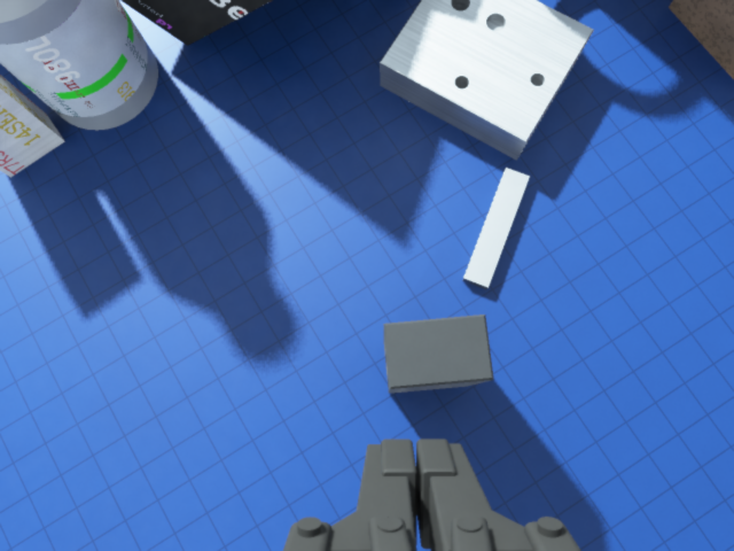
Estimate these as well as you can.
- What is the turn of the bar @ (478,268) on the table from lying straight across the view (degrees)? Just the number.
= 68
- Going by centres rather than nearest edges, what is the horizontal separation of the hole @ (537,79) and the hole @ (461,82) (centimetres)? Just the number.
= 3.7
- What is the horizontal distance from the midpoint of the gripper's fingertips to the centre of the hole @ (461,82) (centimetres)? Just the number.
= 17.3
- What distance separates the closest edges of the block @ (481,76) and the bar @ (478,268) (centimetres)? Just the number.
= 0.8
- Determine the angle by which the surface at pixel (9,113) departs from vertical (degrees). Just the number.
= 0
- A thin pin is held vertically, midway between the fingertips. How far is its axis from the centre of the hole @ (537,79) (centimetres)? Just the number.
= 18.4
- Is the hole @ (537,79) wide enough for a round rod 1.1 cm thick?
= No
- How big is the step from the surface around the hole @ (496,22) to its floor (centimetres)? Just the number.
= 0.5
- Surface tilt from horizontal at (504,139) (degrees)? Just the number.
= 90
